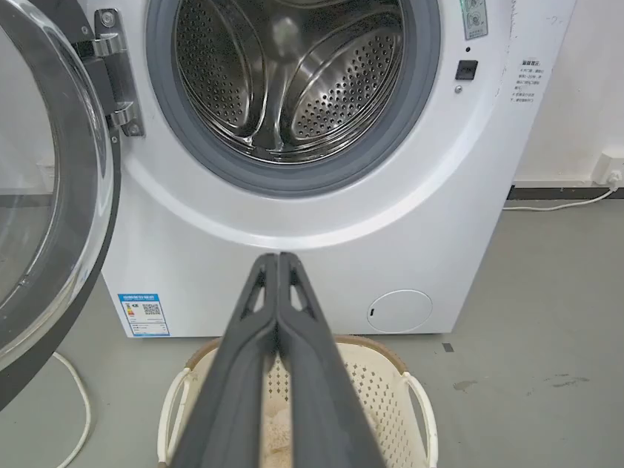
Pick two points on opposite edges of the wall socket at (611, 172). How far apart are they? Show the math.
Real span ≈ 11.1 cm
Edge pixels: (605, 185), (622, 149)
Apparent span = √((622 - 605)² + (185 - 149)²) = 40 px
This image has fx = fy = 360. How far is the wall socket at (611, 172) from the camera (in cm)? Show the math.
Distance from the camera = focal length × real span / apparent span = 360 × 11.1 / 40 = 99.9 cm
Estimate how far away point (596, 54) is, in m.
0.871
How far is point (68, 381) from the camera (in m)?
0.627
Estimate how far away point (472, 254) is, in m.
0.558
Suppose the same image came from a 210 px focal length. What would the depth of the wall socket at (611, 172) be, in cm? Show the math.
Distance from the camera = focal length × real span / apparent span = 210 × 11.1 / 40 = 58.3 cm
